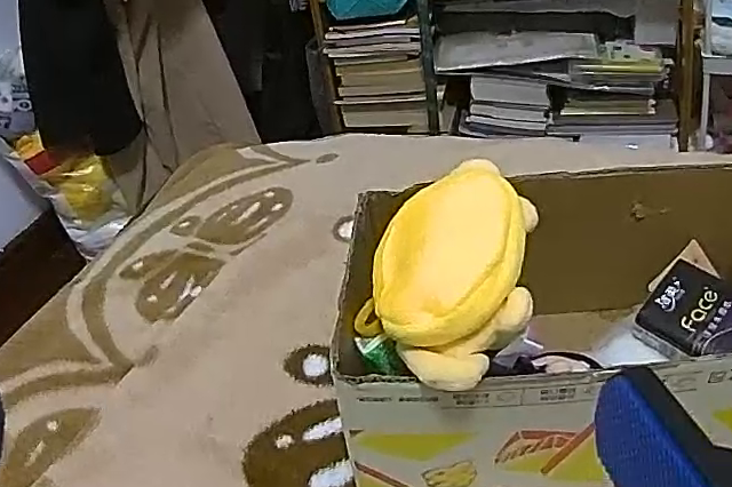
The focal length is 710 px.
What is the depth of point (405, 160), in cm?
68.5
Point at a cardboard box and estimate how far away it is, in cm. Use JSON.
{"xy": [510, 437], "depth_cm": 30.4}
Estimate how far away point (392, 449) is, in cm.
32.2
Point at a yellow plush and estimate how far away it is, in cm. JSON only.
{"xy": [453, 303], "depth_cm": 27.4}
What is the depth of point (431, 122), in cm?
116.9
